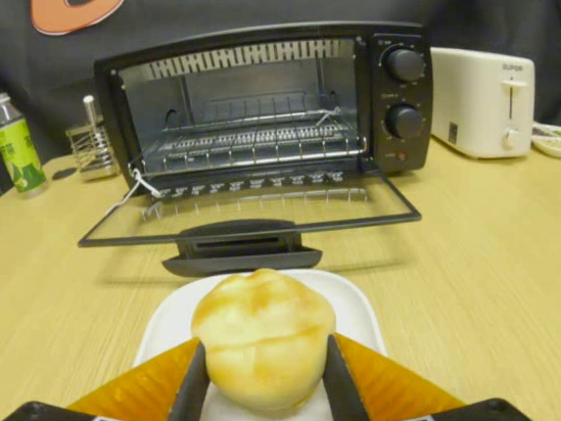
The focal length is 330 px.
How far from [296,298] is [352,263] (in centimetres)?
11.1

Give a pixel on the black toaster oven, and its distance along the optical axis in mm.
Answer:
(268, 107), 493 mm

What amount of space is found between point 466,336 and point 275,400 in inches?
4.77

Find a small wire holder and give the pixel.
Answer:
(92, 142)

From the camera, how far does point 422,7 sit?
0.589 m

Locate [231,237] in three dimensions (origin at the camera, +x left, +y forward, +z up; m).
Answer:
(0.031, 0.208, -0.019)

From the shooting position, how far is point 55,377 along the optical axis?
0.154m

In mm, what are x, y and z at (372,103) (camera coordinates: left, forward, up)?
(-87, 293, 115)

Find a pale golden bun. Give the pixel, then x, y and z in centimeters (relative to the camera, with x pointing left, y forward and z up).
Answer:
[263, 337], at (0.6, 12.2, -5.7)

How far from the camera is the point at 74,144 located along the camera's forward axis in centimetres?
45.1

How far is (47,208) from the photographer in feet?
1.327

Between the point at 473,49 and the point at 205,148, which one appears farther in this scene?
the point at 473,49

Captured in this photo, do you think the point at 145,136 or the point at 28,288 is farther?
the point at 145,136

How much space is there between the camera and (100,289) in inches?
9.26

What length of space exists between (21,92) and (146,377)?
0.863 meters

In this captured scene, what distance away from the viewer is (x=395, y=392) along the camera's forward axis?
0.089 m

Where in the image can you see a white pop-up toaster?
[482,102]

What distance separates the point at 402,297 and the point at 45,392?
0.802ft

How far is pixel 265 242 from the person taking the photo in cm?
21.6

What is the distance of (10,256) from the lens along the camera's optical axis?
29.5 centimetres

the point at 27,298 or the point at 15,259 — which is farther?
the point at 15,259

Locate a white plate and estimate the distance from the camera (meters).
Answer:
(357, 305), 0.186 meters

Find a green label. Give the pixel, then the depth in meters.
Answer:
(17, 145), 0.403 meters
